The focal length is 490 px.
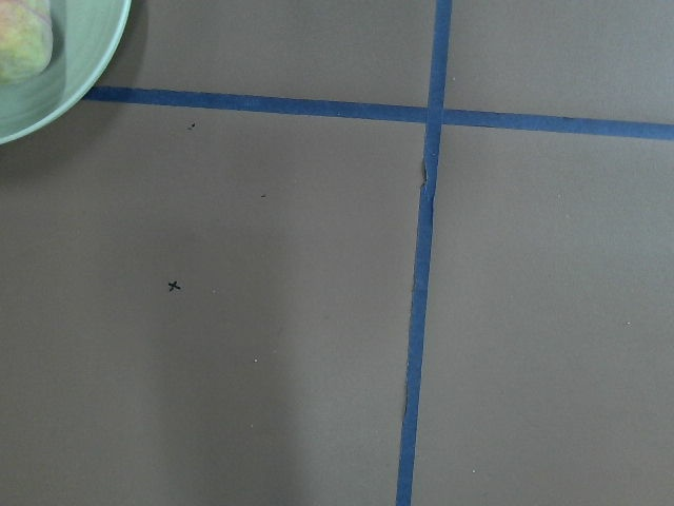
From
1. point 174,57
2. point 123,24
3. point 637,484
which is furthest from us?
point 637,484

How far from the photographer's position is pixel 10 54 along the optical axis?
26.3cm

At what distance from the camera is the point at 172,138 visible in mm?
322

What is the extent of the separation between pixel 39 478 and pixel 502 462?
322mm

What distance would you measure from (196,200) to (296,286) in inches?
3.45

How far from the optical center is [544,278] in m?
0.33

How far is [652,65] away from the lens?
0.32 m

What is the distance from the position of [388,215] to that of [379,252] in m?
0.03

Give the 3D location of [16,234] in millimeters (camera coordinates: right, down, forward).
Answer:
(-215, -11, 325)

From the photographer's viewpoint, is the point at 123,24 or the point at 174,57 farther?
the point at 174,57

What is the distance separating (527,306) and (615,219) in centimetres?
8.3

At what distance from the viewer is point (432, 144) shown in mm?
323

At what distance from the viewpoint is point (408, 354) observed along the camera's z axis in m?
0.33

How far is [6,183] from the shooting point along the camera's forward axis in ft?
1.06

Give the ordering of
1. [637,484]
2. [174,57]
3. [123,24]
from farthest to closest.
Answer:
[637,484]
[174,57]
[123,24]

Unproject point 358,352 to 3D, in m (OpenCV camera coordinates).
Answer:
(0.014, 0.069, 0.332)

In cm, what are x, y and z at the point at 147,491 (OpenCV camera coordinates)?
(-13.2, 16.7, 33.7)

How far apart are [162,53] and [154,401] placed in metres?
0.23

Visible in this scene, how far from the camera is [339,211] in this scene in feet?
1.07

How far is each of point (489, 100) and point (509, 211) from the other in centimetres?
7.4

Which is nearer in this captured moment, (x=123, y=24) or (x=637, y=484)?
(x=123, y=24)

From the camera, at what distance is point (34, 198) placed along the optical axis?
324mm

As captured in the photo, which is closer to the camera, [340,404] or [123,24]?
[123,24]
